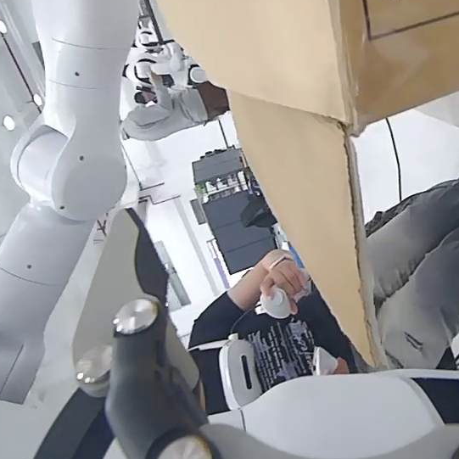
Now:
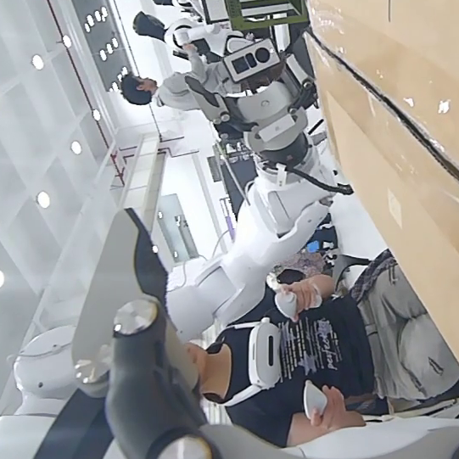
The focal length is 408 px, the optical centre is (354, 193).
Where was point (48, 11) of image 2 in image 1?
[16, 72]
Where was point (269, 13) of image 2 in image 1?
hidden
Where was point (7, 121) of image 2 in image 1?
out of view
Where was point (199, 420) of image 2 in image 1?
on the gripper
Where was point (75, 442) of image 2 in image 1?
on the gripper
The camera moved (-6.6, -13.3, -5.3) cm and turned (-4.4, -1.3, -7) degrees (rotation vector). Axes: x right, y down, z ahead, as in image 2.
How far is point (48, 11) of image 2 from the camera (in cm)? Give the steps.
Same point in image 1: (16, 72)
Lens distortion: too large to triangulate
Estimated depth ≈ 584.6 cm
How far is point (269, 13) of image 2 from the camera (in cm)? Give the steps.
Same point in image 1: hidden, so can't triangulate
Estimated depth ≈ 196.1 cm
